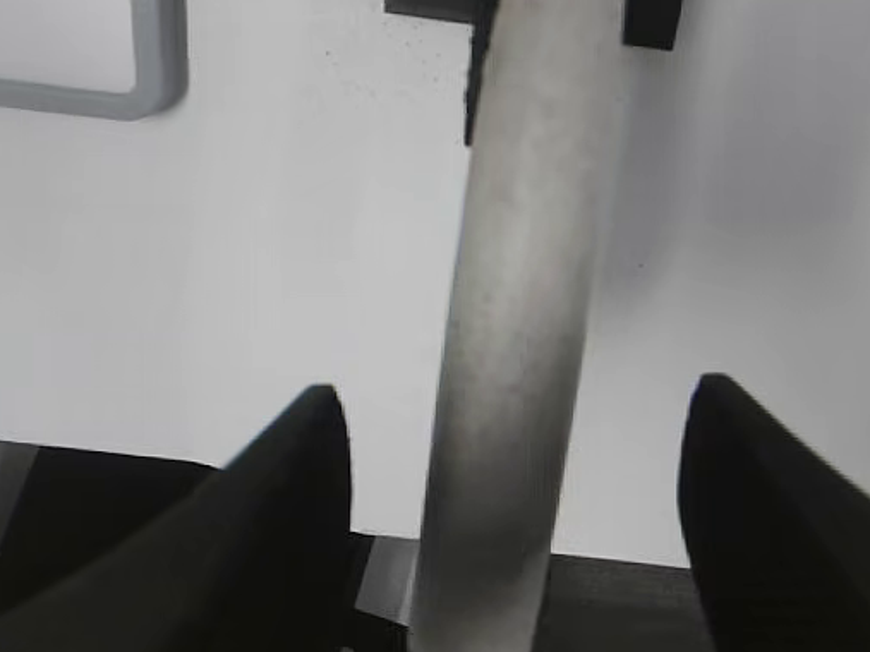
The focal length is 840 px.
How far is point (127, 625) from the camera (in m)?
0.07
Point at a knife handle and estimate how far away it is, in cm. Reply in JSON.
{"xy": [524, 287], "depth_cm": 10.2}
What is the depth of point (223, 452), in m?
0.29
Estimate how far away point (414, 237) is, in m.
0.26
